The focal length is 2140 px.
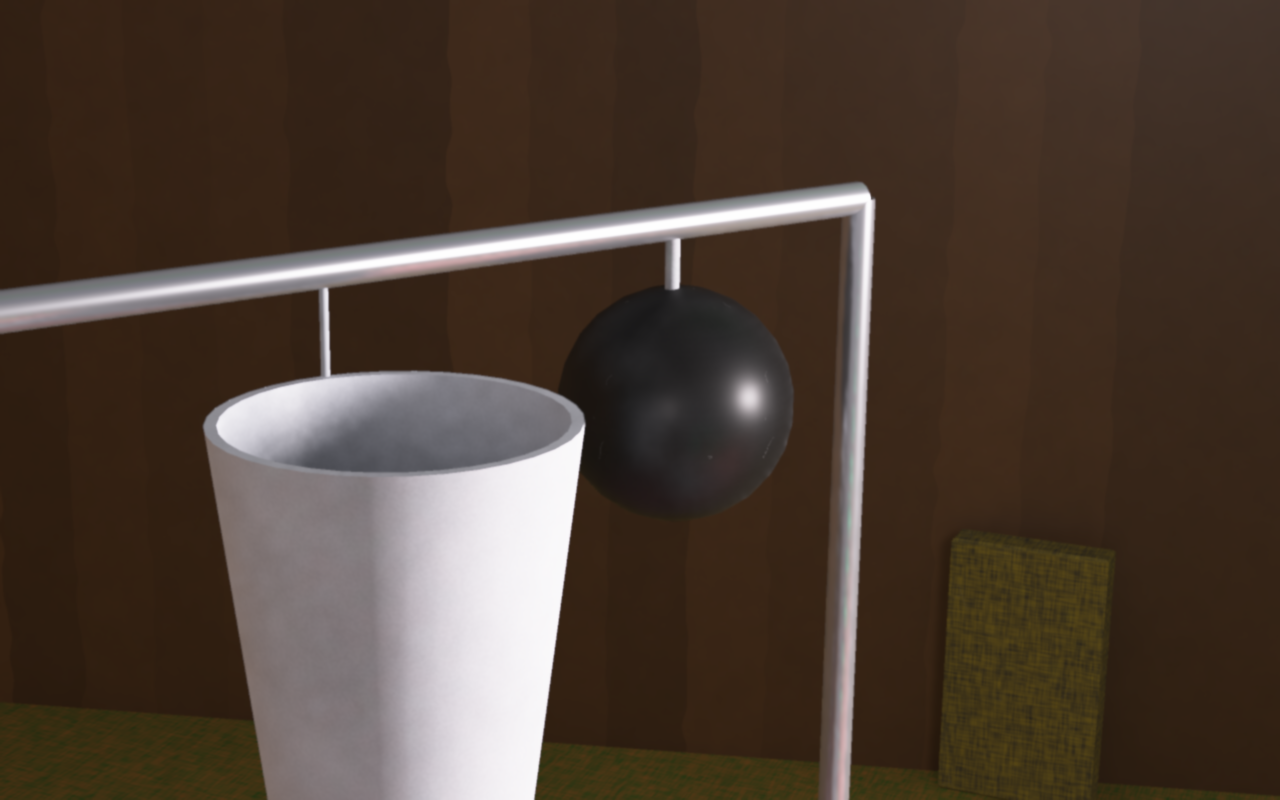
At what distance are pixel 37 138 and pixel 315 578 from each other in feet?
9.486

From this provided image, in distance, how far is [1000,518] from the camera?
3.147m

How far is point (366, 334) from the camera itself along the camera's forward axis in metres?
3.211

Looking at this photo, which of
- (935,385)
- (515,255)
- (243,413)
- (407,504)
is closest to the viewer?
(407,504)

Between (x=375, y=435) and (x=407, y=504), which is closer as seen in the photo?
(x=407, y=504)

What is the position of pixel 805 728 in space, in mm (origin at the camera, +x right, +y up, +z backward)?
(253, -503, -3279)

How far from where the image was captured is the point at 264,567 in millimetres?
473

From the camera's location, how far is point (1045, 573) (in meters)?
3.060

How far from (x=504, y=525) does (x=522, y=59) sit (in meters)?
2.652

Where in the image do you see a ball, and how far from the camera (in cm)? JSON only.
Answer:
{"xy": [678, 402], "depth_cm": 57.2}

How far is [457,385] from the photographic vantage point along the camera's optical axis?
0.535 metres

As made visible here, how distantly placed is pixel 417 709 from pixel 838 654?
21.9 centimetres

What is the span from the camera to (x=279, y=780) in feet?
1.633

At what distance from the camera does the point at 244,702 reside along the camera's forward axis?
3.403 m

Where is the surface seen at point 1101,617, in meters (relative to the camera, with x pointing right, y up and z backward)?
(0.656, -0.309, -3.044)

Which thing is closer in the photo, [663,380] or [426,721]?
[426,721]

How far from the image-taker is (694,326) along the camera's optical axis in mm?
580

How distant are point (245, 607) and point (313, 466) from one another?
5.5cm
